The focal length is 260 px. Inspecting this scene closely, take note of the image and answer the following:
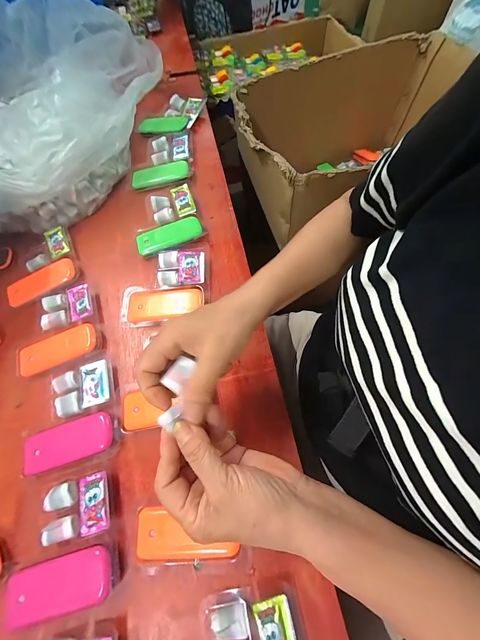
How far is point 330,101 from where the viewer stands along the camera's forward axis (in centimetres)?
72.2

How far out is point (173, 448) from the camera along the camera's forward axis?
202 mm

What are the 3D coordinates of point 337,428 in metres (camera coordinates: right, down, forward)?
(0.095, 0.106, 0.257)

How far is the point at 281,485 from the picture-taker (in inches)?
7.39

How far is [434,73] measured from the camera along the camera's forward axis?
2.095 feet

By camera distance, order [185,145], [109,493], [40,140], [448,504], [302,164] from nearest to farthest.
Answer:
[448,504] → [109,493] → [40,140] → [185,145] → [302,164]

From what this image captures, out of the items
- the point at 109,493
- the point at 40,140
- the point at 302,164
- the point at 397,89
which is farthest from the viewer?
the point at 302,164

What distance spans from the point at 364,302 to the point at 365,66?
0.767 m

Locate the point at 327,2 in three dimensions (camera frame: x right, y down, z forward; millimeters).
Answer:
(534, -1927, 1605)

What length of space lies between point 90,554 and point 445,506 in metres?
0.312

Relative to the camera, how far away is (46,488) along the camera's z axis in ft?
0.947

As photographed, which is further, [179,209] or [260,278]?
[179,209]

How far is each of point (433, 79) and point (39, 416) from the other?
1.067 metres

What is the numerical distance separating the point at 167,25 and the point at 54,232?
0.686m

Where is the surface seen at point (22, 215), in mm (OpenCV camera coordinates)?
(-336, -162, 409)

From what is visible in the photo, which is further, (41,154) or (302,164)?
(302,164)

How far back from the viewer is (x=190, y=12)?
77.2 cm

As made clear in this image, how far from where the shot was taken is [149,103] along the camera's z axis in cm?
61.0

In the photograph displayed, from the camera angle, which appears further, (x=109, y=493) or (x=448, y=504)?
(x=109, y=493)

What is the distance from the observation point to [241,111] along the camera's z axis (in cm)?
57.0

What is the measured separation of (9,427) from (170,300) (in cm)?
25.2

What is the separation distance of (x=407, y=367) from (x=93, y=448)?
1.085 feet

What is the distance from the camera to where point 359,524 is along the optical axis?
18.9 centimetres
